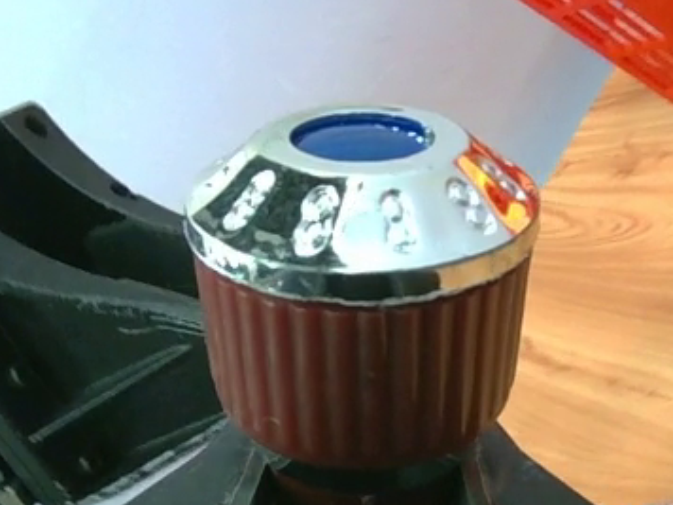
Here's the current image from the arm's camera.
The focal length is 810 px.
camera depth of the point at (386, 405) = 8.1 centimeters
the point at (286, 424) camera range = 8.6 centimeters
camera-to-point at (269, 261) distance = 7.5 centimeters
lens-to-point at (409, 33) distance = 76.8 centimeters
lens-to-point at (123, 451) distance = 21.6 centimeters
the point at (396, 261) camera depth = 7.2 centimeters
depth to the point at (331, 407) = 8.2 centimeters
